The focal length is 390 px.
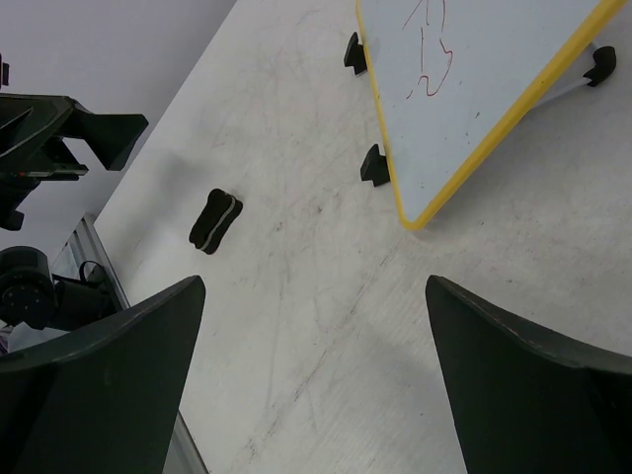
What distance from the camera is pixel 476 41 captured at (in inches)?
8.00

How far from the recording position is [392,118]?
30.1 cm

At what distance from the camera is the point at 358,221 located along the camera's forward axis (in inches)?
12.94

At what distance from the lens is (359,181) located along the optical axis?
1.135 feet

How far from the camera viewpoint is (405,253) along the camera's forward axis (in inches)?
11.39

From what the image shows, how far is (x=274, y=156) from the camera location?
0.441 meters

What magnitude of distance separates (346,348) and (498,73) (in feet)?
0.664

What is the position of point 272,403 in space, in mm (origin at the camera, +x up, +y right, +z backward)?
(-130, -36, -309)

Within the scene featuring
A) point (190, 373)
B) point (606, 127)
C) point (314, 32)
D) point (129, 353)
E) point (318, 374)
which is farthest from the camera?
point (314, 32)

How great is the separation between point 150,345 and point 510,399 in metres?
0.090

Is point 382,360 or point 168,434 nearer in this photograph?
point 168,434

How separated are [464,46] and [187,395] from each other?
1.211 feet

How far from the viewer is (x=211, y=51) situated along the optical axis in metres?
0.690

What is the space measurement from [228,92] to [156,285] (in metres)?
0.303

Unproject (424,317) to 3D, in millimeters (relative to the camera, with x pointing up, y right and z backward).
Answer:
(-51, 73, -261)

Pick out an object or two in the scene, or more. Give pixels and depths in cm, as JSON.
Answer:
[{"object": "eraser", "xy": [215, 220], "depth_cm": 42.9}]

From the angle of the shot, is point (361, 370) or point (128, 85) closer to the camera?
point (361, 370)

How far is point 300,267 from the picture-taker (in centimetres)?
34.9
